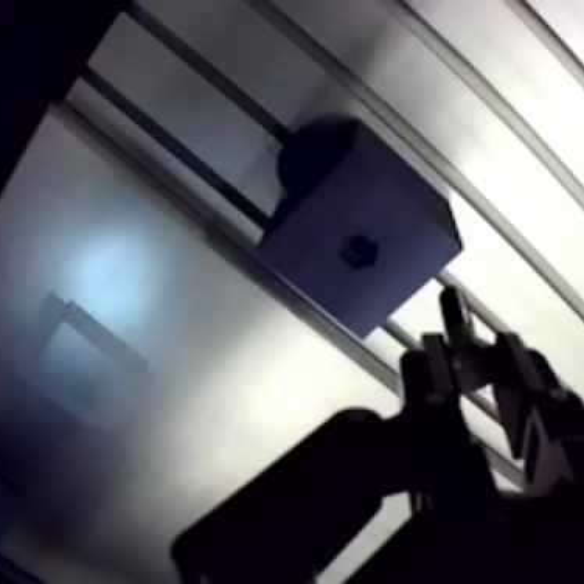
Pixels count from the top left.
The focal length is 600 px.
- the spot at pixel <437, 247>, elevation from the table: 6.7 cm
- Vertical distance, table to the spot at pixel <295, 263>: 6.7 cm
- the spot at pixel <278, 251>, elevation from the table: 6.7 cm
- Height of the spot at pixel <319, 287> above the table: 6.7 cm
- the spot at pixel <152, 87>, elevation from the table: 0.0 cm
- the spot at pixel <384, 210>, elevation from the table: 6.7 cm
